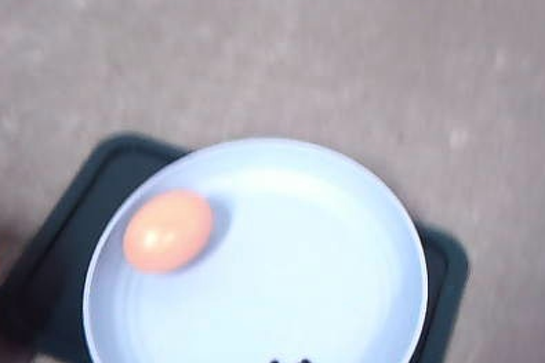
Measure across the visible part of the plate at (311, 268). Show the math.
Physical size ≈ 19.8 cm
Edge pixels: (85, 317), (422, 254)
Size in the image = √((422 - 85)² + (317 - 254)²) = 343 px
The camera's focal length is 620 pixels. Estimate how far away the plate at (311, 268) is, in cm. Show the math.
Distance = focal length · physical size / size in the image = 620 · 19.8 / 343 = 35.8 cm
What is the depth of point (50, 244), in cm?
40.8
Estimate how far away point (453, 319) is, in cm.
37.5
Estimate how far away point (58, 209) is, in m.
0.418
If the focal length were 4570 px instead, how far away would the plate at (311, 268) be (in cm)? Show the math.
Distance = focal length · physical size / size in the image = 4570 · 19.8 / 343 = 263.8 cm
